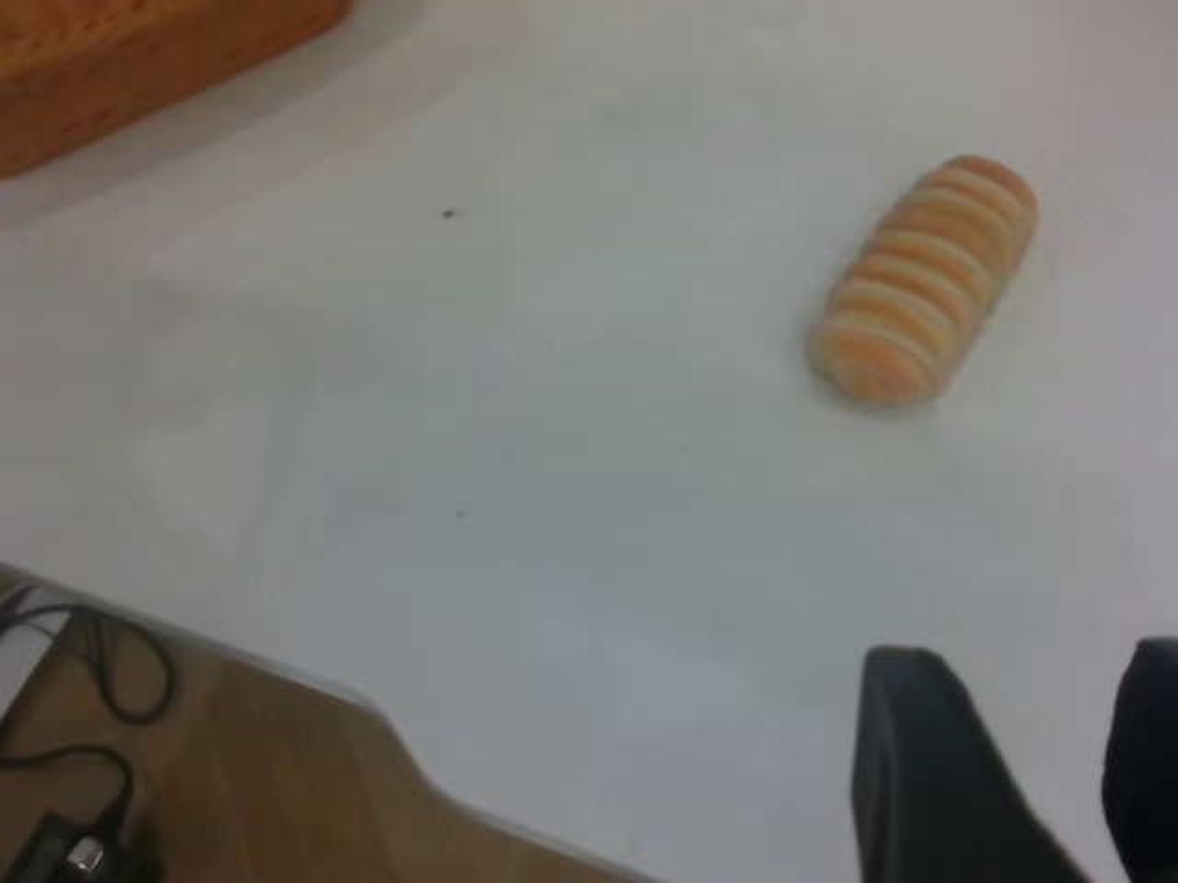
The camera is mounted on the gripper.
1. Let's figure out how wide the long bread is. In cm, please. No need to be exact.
It measures about 6 centimeters.
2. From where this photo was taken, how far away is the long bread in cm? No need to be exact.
Estimated at 49 centimeters.
